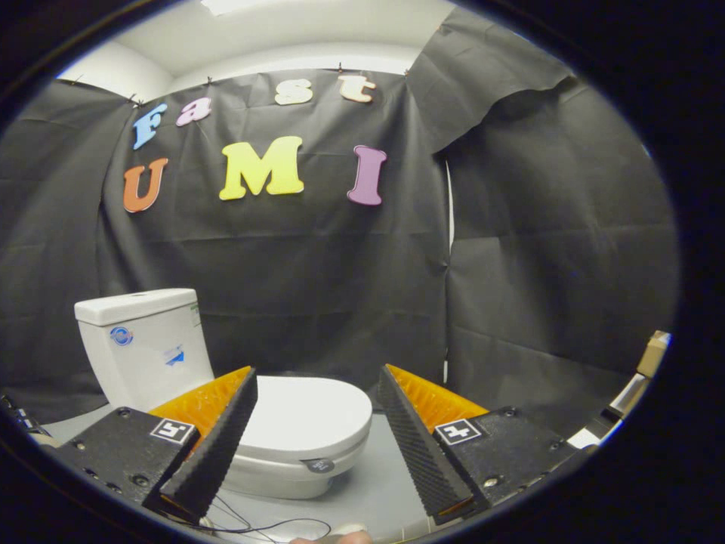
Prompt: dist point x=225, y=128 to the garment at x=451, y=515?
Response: not in the image

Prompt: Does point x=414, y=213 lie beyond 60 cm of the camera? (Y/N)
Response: Y

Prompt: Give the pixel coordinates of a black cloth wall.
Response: x=513, y=249

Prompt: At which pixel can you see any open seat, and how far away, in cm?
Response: not visible

